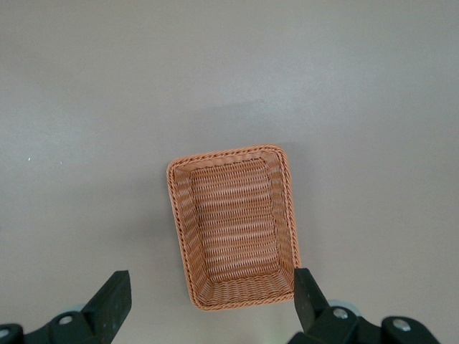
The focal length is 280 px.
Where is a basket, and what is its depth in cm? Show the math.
Pixel: (232, 195)
Endpoints: (224, 151), (248, 305)
Size in pixels = √((248 − 224)² + (305 − 151)²) = 156 px
True size ≈ 33.5 cm
Depth = focal length × true size ÷ size in pixels = 280 × 33.5 ÷ 156 = 60.1 cm
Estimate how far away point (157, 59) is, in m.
0.577
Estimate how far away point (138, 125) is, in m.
0.601
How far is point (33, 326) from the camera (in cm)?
68.2
